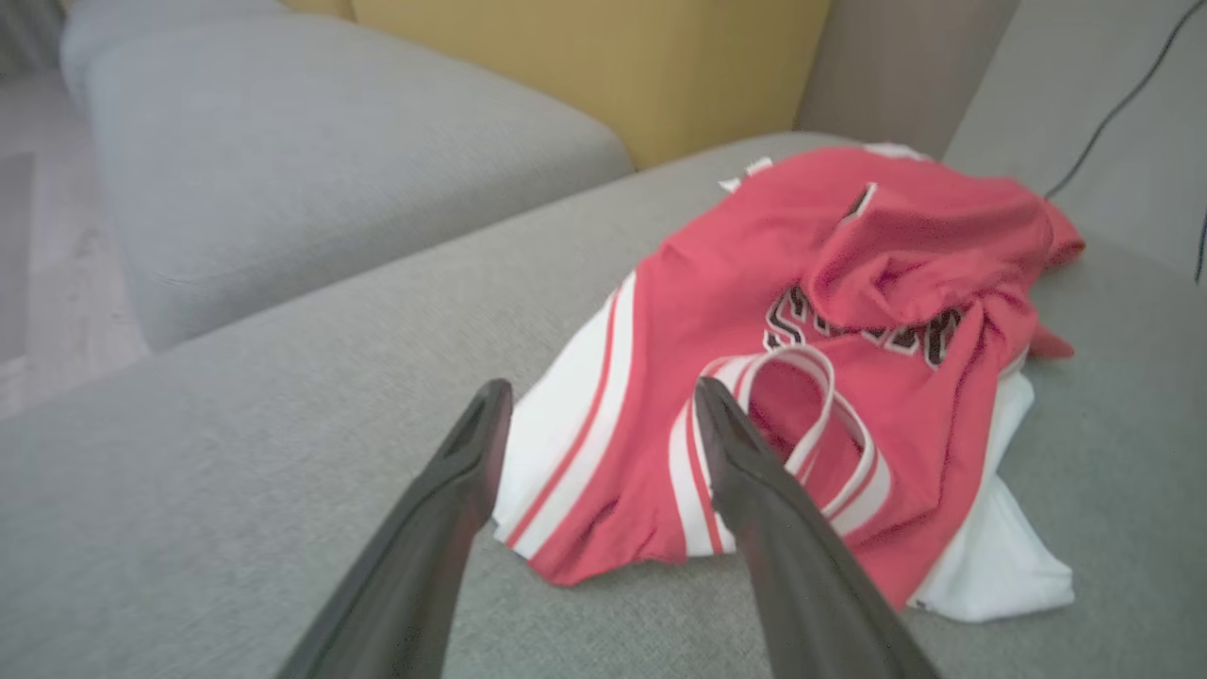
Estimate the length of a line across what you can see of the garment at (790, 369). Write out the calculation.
Actual size ≈ 21.4 cm
Opposite edges: (563, 349), (1034, 392)
Size in the image = √((1034 − 563)² + (392 − 349)²) = 473 px
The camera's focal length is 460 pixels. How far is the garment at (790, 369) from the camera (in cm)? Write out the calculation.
Distance = focal length × actual size ÷ size in the image = 460 × 21.4 ÷ 473 = 20.8 cm
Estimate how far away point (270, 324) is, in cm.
26.8
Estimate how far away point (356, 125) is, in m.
0.515
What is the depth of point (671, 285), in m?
0.233
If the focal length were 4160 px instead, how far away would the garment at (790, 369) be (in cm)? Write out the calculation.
Distance = focal length × actual size ÷ size in the image = 4160 × 21.4 ÷ 473 = 188.2 cm
